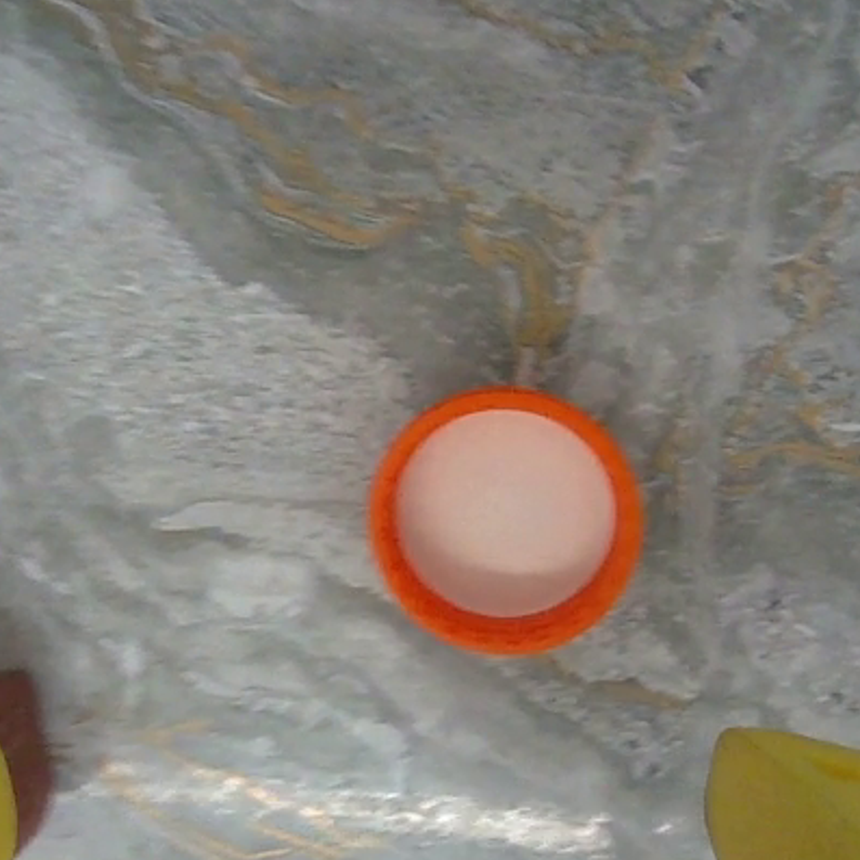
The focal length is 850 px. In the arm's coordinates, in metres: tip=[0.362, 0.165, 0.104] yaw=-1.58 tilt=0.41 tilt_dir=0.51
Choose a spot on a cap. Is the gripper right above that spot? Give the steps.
Cap: at (505, 503)
Spot straight below the gripper: (439, 601)
Error right in the picture ≈ 0.013 m
Error up in the picture ≈ 0.018 m
Picture right, in the arm's axes = (cos(yaw), sin(yaw)) = (cos(-1.58), sin(-1.58)) = (-0.009, -1.000)
Picture up, in the arm's axes = (-sin(yaw), cos(yaw)) = (1.000, -0.009)
Move = error right · picture right + error up · picture up = 0.013 · (-0.009, -1.000) + 0.018 · (1.000, -0.009) = (0.018, -0.013) m
New position = tip + move = (0.362, 0.165) + (0.018, -0.013) = (0.380, 0.152) m
Length of the move = √(0.018² + (-0.013)²) = 0.022 m
Lined up (within 0.02 m)? 0.022 ≥ 0.02, so no
